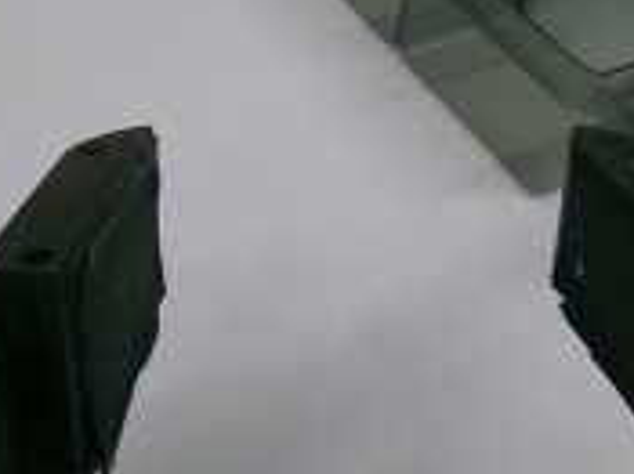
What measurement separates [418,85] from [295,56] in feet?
0.119

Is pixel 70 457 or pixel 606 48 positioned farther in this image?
pixel 606 48

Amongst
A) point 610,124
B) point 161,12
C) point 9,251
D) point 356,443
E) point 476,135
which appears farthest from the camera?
point 161,12

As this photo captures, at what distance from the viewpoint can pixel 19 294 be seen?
72 mm

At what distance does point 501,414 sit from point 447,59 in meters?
0.096

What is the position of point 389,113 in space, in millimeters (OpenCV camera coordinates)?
(20, -34, 213)

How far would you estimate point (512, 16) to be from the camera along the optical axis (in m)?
0.176

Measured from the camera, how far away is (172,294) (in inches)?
6.70

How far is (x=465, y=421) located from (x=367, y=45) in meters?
0.118

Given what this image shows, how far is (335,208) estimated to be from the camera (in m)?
0.189

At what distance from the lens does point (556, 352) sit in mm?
170

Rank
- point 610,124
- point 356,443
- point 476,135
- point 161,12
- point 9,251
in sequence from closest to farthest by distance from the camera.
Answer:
point 9,251
point 356,443
point 610,124
point 476,135
point 161,12

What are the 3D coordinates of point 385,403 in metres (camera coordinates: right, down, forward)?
(0.014, 0.033, 0.159)

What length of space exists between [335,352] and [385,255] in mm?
29

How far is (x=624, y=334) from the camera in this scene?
0.303ft

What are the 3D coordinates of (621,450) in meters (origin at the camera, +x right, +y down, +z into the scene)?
(0.060, 0.042, 0.158)

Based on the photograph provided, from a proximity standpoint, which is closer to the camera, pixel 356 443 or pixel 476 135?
pixel 356 443

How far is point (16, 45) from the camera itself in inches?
8.50

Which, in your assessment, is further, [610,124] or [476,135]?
[476,135]

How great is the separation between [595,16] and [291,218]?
105mm

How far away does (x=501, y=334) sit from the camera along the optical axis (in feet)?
0.563

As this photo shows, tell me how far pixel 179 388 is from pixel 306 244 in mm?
45

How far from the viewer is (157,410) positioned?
6.04 inches
